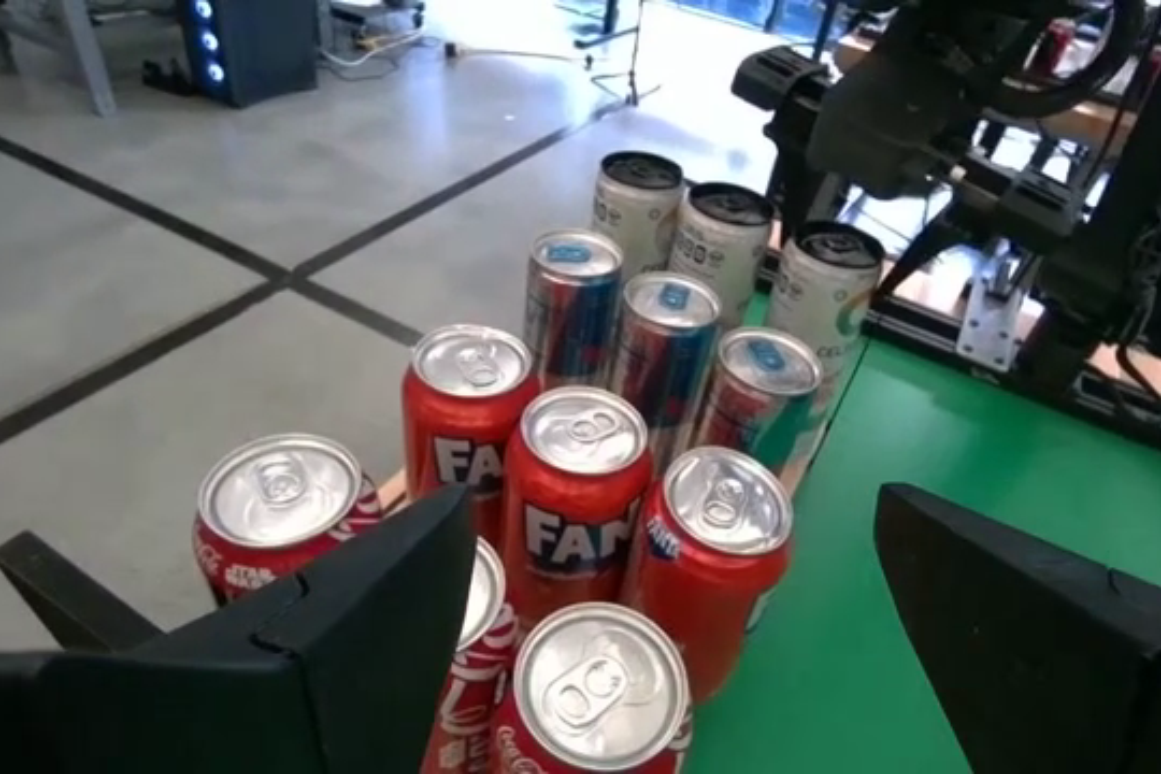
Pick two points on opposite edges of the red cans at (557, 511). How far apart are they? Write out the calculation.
Physical span ≈ 5.7 cm
Opposite edges: (506, 510), (637, 514)
Span in the image = √((637 - 506)² + (514 - 510)²) = 131 px
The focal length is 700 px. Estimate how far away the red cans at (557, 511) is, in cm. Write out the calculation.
Depth = focal length × physical span / span in the image = 700 × 5.7 / 131 = 30.5 cm
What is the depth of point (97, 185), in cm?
212.5
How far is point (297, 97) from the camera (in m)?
2.887
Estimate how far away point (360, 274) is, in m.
1.959
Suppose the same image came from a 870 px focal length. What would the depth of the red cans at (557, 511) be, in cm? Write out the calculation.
Depth = focal length × physical span / span in the image = 870 × 5.7 / 131 = 37.9 cm
